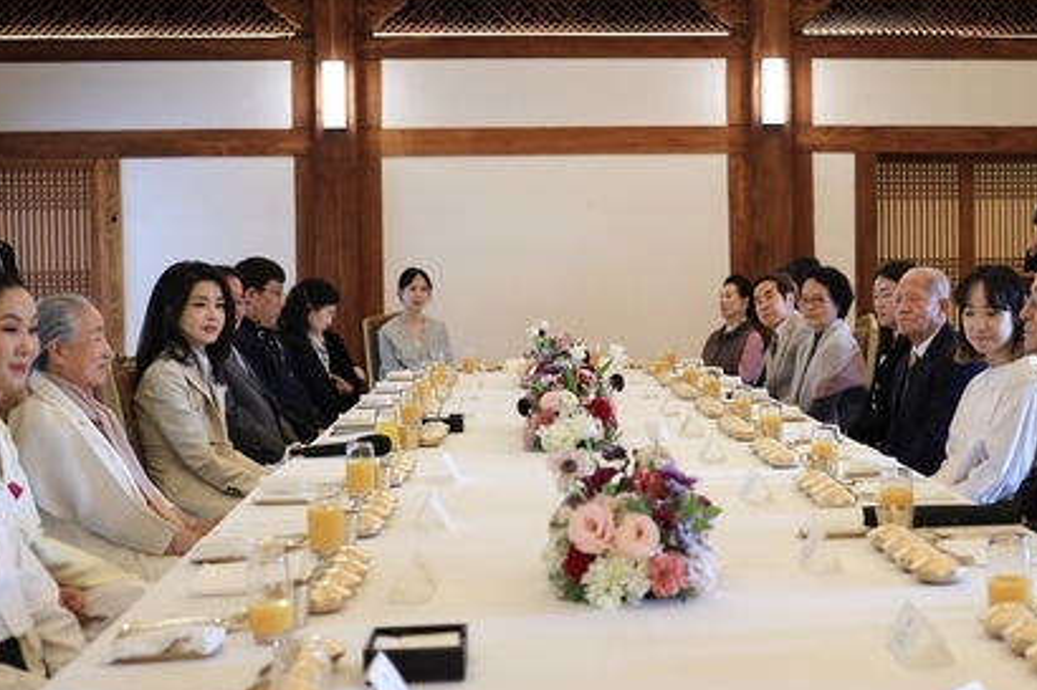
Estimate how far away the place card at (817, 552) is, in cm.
254.3
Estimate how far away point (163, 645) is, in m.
2.025
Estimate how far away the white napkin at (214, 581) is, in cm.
251.4
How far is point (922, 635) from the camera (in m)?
1.901
